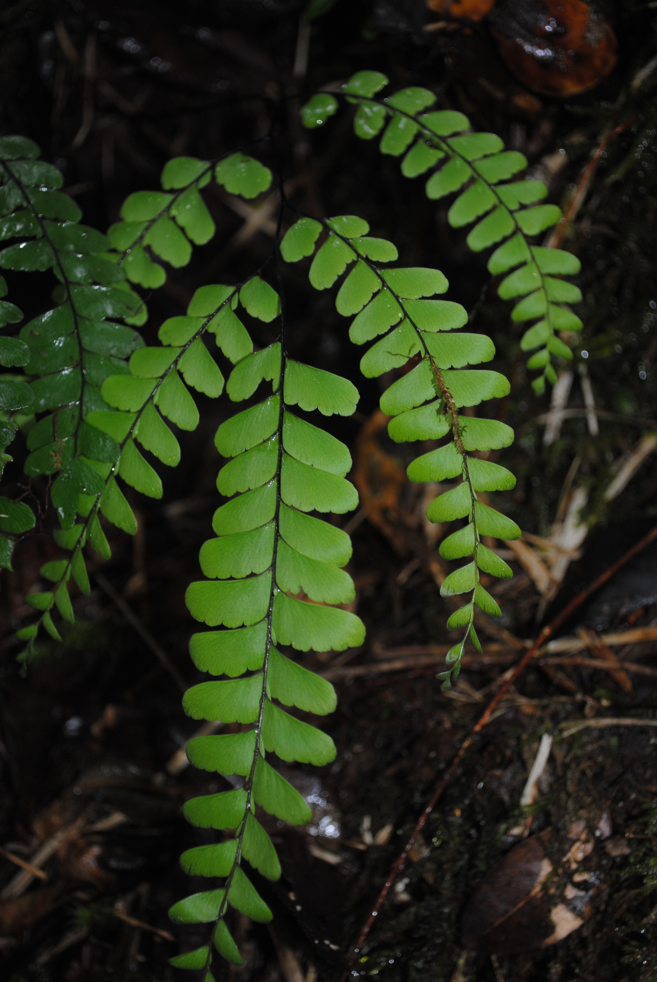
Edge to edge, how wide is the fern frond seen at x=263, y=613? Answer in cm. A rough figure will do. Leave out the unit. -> 3
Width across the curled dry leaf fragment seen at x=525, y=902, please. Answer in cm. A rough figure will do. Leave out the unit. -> 2
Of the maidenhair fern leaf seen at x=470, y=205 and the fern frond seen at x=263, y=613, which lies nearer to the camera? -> fern frond
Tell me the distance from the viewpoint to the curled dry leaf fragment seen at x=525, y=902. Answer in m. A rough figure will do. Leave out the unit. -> 0.14
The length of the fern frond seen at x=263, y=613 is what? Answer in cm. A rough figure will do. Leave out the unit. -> 14
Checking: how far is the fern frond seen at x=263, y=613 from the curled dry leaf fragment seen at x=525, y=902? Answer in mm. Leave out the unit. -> 87
